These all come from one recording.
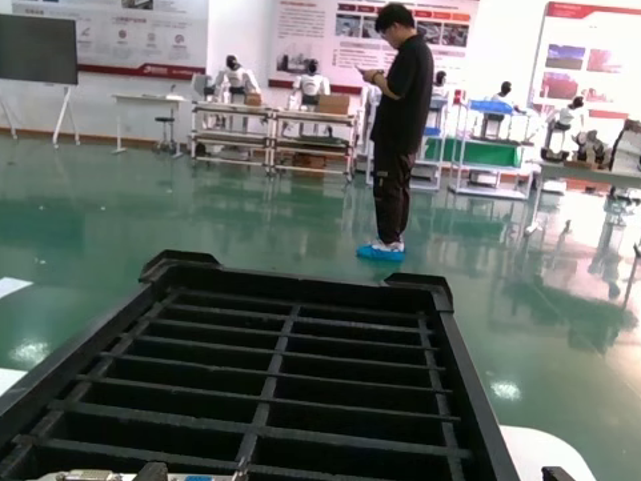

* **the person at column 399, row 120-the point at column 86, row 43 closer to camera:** person at column 399, row 120
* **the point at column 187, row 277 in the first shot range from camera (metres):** 0.6
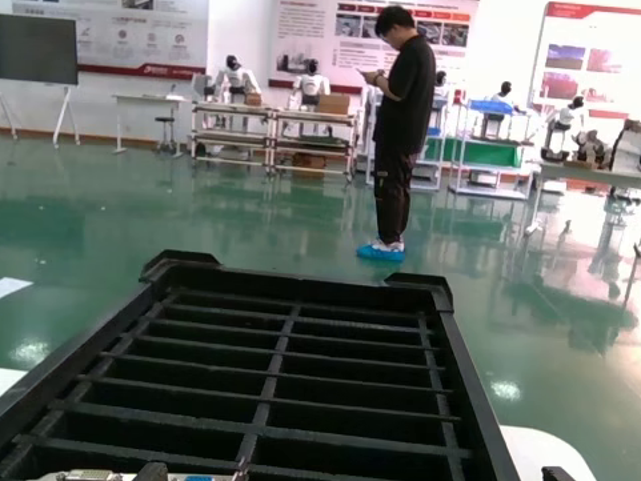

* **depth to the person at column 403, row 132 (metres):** 3.1
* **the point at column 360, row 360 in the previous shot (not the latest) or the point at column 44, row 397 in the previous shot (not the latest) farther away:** point at column 360, row 360 in the previous shot (not the latest)
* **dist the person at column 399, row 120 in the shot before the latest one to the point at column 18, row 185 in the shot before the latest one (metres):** 3.6
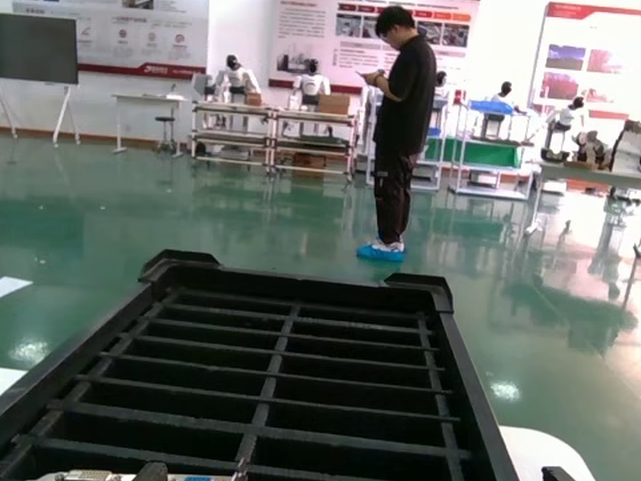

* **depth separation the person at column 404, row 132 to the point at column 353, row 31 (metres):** 3.3
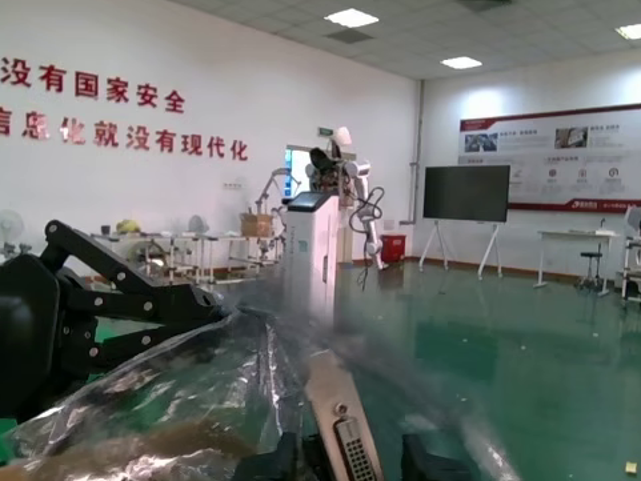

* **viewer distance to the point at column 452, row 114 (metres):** 8.0
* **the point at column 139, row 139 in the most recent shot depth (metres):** 6.0
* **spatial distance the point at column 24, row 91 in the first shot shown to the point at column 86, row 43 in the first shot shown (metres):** 1.0
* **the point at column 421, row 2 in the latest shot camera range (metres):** 5.7
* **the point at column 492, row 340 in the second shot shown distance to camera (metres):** 2.6
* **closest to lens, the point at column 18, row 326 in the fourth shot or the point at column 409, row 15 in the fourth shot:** point at column 18, row 326 in the fourth shot
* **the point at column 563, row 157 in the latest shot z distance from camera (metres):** 6.8
